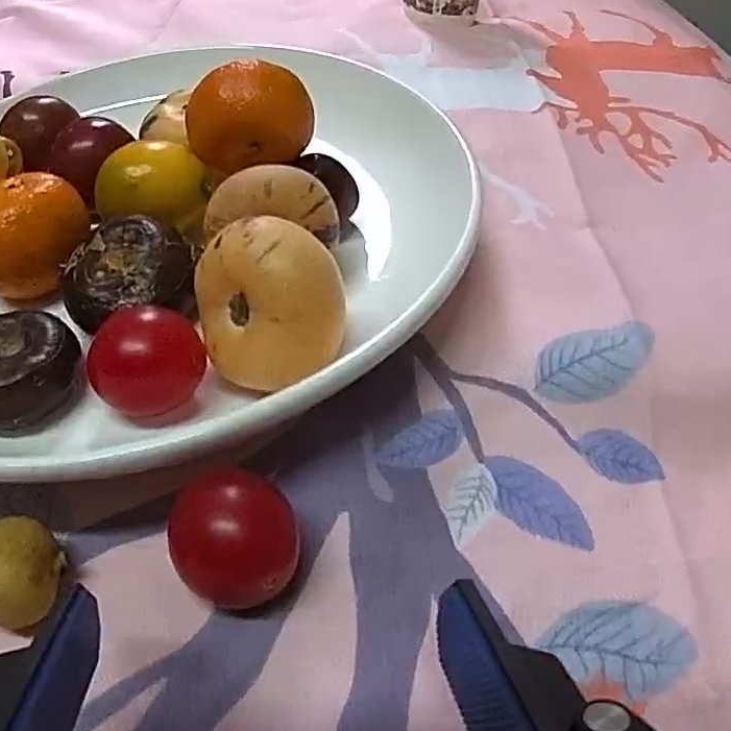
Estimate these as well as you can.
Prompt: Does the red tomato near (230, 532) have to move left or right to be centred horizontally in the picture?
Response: right

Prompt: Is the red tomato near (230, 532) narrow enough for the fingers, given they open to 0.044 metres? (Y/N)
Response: Y

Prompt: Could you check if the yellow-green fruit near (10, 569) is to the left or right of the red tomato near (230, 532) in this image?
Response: left

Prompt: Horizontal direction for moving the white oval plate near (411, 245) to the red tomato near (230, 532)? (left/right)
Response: left

